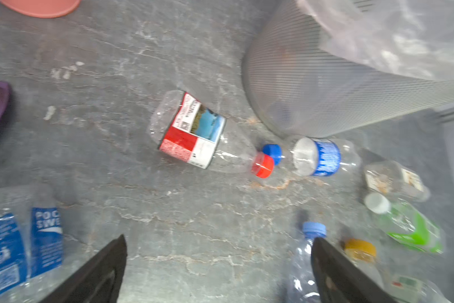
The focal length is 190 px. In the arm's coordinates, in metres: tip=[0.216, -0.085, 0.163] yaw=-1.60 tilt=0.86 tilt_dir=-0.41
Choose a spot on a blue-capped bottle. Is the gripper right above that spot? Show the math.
Blue-capped bottle: pixel (317, 156)
Going straight down, the gripper lands at: (159, 227)
Error right in the picture ≈ 0.214 m
Error up in the picture ≈ 0.089 m
Picture right, in the arm's axes = (cos(yaw), sin(yaw)) = (cos(-1.60), sin(-1.60)) = (-0.029, -1.000)
Picture up, in the arm's axes = (-sin(yaw), cos(yaw)) = (1.000, -0.029)
Move = error right · picture right + error up · picture up = 0.214 · (-0.029, -1.000) + 0.089 · (1.000, -0.029) = (0.083, -0.217) m
New position = tip + move = (0.216, -0.085) + (0.083, -0.217) = (0.299, -0.302) m
Length of the move = √(0.083² + (-0.217)²) = 0.232 m
Lined up (within 0.02 m)? 0.232 ≥ 0.02, so no
